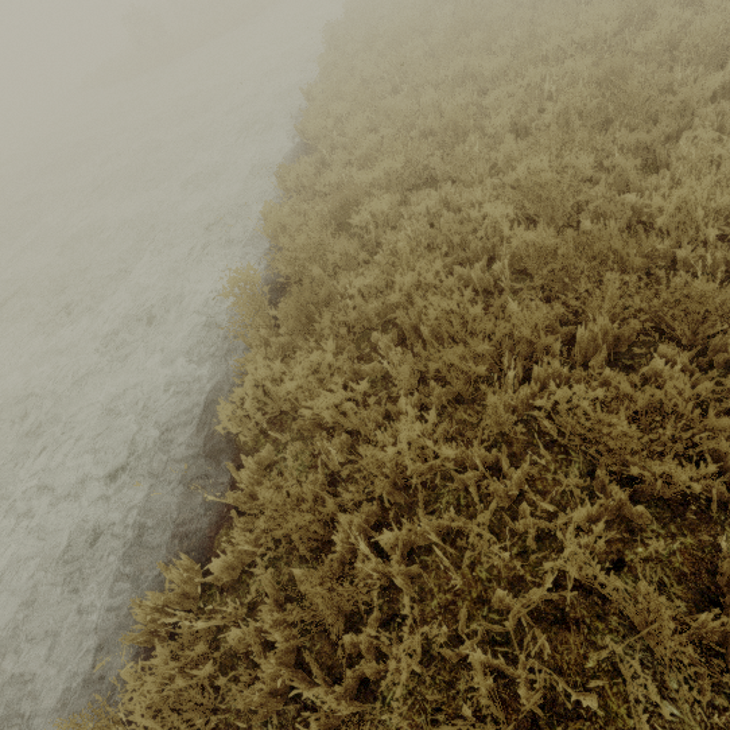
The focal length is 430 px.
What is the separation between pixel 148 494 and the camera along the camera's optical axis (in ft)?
15.3

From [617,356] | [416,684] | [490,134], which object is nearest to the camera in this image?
[416,684]

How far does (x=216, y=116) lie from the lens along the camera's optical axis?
45.4 feet

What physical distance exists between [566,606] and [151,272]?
8.18m

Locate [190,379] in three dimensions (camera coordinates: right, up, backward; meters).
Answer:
(-2.24, -0.17, -5.65)

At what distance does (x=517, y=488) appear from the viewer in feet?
10.3

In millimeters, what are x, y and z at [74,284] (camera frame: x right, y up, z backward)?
(-5971, 1678, -8974)

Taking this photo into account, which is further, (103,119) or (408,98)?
(103,119)

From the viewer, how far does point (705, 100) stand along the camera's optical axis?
5.16 m

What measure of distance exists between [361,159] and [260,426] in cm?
491

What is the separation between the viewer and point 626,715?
7.79 feet

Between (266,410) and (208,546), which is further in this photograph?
(266,410)

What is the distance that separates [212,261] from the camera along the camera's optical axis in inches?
297

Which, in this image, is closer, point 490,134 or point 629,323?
point 629,323

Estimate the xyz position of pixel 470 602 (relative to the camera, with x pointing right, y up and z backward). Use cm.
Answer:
(71, -157, -294)

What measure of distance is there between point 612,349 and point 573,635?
7.10 ft

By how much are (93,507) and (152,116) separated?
1776 cm

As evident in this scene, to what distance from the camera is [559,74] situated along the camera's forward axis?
248 inches

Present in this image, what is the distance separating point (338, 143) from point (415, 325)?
5321mm

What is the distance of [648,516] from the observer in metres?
2.71

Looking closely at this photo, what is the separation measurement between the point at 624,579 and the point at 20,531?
19.5 feet

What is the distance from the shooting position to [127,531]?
177 inches

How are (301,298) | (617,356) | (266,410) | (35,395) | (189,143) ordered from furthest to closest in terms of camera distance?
(189,143) > (35,395) > (301,298) > (266,410) > (617,356)
